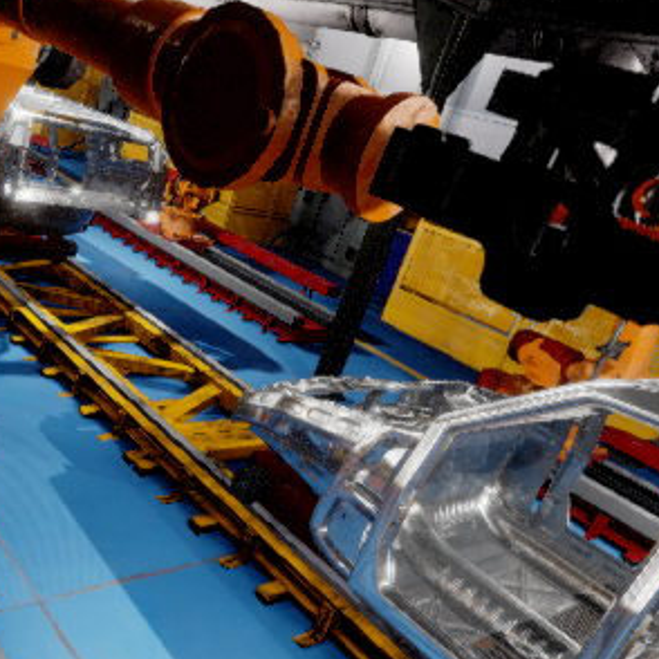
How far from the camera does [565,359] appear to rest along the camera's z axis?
21.1 feet

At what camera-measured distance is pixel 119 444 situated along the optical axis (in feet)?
15.8

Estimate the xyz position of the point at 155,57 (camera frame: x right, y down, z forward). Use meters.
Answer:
(-0.29, -0.43, 1.18)

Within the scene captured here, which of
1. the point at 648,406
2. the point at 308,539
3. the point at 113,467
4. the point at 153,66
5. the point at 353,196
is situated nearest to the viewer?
the point at 353,196

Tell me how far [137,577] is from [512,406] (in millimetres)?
2027

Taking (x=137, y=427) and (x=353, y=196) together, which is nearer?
(x=353, y=196)

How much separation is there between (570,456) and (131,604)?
271cm

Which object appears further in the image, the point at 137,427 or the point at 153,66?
the point at 137,427

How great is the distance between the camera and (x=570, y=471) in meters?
4.54

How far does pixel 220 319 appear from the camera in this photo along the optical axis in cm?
851

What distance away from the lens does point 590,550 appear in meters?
4.44

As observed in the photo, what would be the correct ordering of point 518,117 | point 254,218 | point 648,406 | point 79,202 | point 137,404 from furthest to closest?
point 254,218 → point 79,202 → point 137,404 → point 648,406 → point 518,117

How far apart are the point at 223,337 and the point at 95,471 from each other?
3.65 m

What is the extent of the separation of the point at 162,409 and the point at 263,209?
29.8 feet

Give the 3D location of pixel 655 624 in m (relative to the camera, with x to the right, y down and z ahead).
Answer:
(1.71, 1.62, 4.15)

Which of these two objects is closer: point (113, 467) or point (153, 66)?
point (153, 66)

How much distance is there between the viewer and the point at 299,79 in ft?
3.22

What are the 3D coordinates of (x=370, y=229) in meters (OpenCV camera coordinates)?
(0.30, -0.86, 6.81)

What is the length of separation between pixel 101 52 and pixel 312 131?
0.54 metres

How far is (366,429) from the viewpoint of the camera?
343 centimetres

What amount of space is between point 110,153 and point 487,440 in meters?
5.37

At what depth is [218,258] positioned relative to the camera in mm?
10317

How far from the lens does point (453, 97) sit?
2961 centimetres
